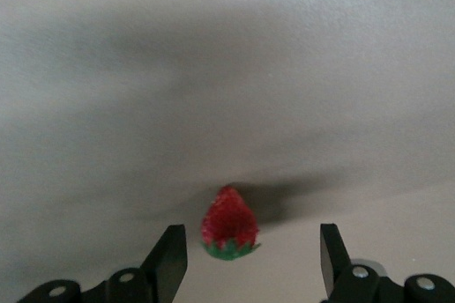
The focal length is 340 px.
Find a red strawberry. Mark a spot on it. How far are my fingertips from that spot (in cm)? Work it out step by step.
Where the fingertips would meet: at (253, 239), depth ≈ 16.4 cm
Red strawberry: at (229, 227), depth ≈ 17.8 cm
Forward = object depth − fingertip depth = 17.8 − 16.4 = 1.4 cm
Right of the fingertips ≈ -1.3 cm
Down from the fingertips ≈ -0.1 cm
Straight-line distance = √(forward² + right² + down²) = √(1.4² + (-1.3)² + (-0.1)²) = 1.9 cm
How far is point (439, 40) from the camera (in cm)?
17.9
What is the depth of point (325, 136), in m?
0.190
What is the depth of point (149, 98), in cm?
17.6
